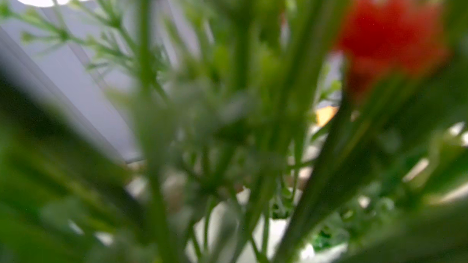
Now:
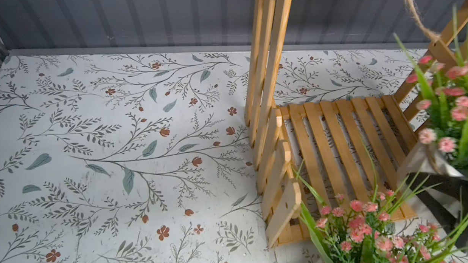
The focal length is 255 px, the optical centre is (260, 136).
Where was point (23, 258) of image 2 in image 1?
out of view
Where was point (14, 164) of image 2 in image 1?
out of view
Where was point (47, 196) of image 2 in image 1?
out of view
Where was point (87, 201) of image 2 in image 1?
out of view
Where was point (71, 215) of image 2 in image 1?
out of view
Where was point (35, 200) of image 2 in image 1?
out of view
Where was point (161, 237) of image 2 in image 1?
out of view
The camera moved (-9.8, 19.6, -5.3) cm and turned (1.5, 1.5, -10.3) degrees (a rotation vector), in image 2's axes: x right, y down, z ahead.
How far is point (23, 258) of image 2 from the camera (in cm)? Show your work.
Match in image 1: out of view, so can't triangulate
Depth ≈ 30.3 cm
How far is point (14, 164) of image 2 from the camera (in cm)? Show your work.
Match in image 1: out of view, so can't triangulate
Depth ≈ 35.7 cm
